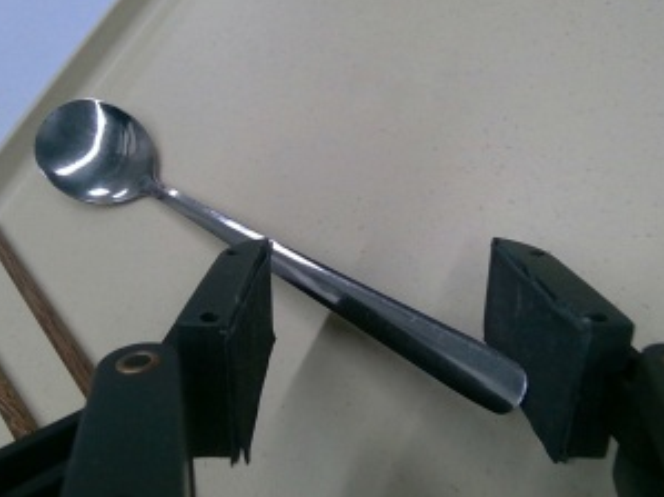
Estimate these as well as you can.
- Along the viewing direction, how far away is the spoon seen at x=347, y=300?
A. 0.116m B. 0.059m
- A
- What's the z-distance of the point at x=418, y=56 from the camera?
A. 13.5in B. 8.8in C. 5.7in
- C
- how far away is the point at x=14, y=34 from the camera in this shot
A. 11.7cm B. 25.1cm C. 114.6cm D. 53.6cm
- B
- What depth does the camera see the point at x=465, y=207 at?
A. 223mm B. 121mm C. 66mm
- B
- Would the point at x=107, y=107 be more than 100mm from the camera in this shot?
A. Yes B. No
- A
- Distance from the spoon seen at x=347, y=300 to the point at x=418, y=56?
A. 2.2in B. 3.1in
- B
